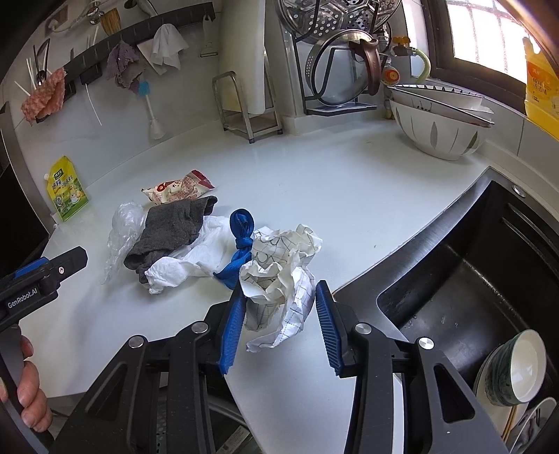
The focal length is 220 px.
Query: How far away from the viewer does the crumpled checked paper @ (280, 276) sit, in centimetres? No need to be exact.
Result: 10 centimetres.
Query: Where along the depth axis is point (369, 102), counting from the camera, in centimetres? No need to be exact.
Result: 42 centimetres.
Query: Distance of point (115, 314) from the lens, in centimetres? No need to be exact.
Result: 16 centimetres.
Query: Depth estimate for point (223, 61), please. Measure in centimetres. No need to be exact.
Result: 39 centimetres.
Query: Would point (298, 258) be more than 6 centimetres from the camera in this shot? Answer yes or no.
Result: Yes.
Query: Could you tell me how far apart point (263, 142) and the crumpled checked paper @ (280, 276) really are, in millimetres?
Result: 382 millimetres.
